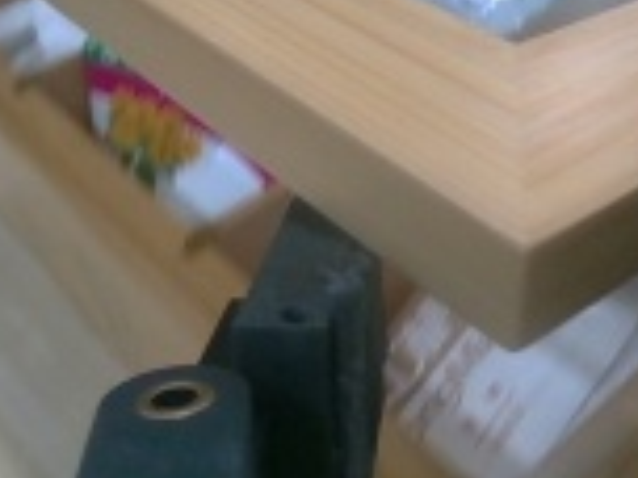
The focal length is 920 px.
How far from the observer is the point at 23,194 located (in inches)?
8.72

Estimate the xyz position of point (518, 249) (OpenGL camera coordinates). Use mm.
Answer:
(15, -1, -67)

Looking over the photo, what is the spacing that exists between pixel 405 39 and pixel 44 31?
152mm

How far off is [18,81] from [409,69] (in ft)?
0.463

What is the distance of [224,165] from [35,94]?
43 millimetres

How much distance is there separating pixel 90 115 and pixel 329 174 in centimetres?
13.5

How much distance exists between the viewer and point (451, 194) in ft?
0.233

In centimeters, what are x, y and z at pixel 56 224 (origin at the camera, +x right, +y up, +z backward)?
(-5.4, 0.4, -20.1)

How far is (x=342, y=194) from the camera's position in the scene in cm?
8.3

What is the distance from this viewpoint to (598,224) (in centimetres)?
7.0

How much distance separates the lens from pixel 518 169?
0.073 metres

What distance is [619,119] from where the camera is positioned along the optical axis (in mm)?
77

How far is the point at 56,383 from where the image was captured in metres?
0.240

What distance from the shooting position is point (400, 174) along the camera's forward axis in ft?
0.245

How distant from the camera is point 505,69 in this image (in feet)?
0.275

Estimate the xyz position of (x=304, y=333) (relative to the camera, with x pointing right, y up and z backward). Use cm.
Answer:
(-0.1, -0.7, -7.1)
